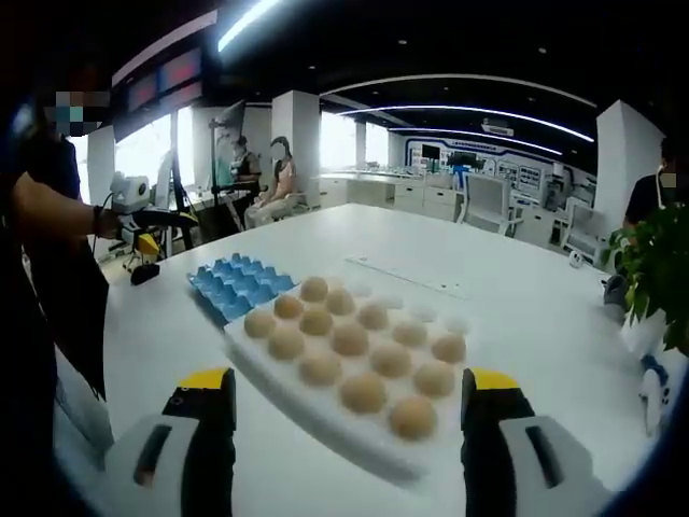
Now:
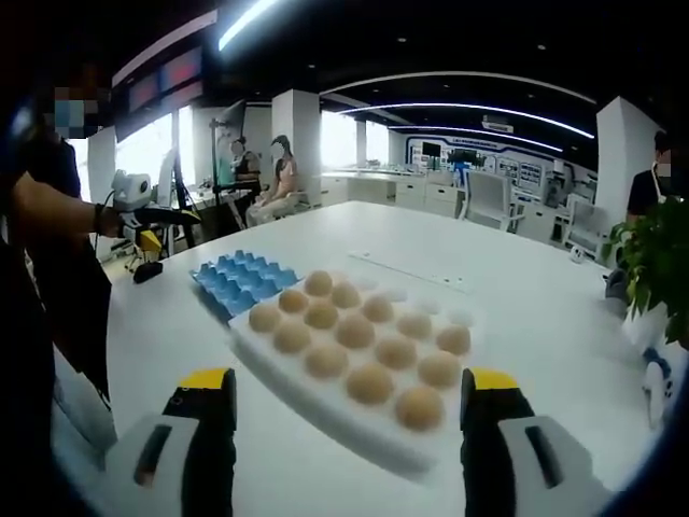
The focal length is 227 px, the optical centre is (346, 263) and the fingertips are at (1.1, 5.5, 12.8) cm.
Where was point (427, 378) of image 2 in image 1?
[422, 387]
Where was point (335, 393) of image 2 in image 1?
[328, 401]
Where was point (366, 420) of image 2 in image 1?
[359, 429]
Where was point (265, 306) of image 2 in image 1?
[261, 312]
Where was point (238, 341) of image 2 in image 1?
[233, 348]
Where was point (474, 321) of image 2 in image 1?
[469, 328]
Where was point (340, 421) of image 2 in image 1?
[333, 430]
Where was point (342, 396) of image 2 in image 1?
[336, 405]
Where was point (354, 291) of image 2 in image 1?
[350, 297]
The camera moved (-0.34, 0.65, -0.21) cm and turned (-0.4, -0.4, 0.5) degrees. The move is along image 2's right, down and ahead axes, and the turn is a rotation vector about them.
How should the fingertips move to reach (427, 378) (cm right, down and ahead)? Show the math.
Match in image 1: (422, 387)
Lens distortion: too large to triangulate
Estimated depth ≈ 18.3 cm
Right of the camera ≈ 7.7 cm
Down from the camera ≈ 10.8 cm
From the fingertips = (right, down, depth) − fingertips = (7.7, 10.8, 18.3) − (1.1, 5.5, 12.8) = (6.6, 5.3, 5.5) cm
If I closed now, would that point be between the fingertips? no
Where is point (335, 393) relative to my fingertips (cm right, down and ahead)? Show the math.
Match in image 1: (328, 401)
Lens distortion: too large to triangulate
Estimated depth ≈ 17.8 cm
Right of the camera ≈ -1.0 cm
Down from the camera ≈ 11.6 cm
From the fingertips = (right, down, depth) − fingertips = (-1.0, 11.6, 17.8) − (1.1, 5.5, 12.8) = (-2.1, 6.1, 5.0) cm
If I closed now, would that point be between the fingertips? no
